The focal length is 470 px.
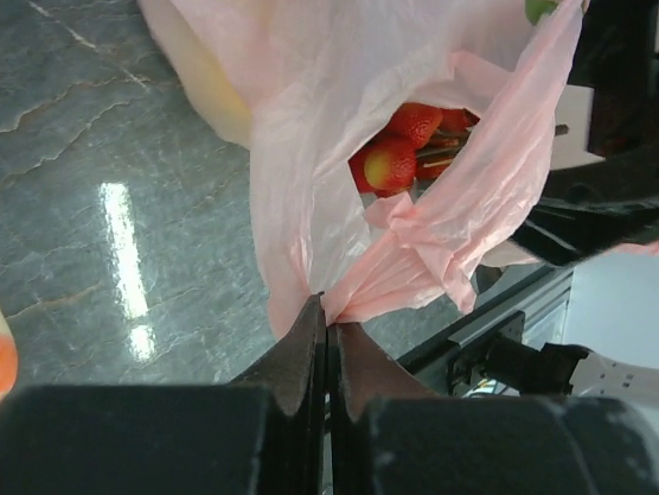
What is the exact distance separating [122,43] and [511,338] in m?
0.644

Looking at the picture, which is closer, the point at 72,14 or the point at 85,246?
the point at 72,14

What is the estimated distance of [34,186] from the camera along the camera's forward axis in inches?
9.42

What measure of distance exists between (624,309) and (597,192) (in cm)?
78.9

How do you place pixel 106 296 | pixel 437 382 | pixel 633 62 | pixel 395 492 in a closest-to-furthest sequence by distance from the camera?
pixel 395 492 → pixel 633 62 → pixel 106 296 → pixel 437 382

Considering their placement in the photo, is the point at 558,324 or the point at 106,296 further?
the point at 558,324

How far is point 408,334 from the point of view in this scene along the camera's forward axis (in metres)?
0.520

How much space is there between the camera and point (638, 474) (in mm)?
30

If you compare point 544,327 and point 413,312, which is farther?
point 544,327

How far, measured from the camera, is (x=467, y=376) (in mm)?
628

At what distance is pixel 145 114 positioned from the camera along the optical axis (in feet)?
0.877

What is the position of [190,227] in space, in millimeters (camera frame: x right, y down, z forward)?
(-91, -13, 305)

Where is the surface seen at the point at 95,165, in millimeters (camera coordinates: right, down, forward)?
(-130, -45, 256)

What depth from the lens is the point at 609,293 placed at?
820 mm

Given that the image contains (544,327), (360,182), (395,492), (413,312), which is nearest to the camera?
(395,492)

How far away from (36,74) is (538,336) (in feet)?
2.656

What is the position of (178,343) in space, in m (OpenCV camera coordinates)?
(-0.104, 0.066, 0.320)

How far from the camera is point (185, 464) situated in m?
0.030

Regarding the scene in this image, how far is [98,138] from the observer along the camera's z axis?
254mm

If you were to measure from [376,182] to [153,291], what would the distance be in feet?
0.555

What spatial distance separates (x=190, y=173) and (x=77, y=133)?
6.9 centimetres

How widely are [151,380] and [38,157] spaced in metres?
0.158

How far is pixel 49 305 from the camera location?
258 mm
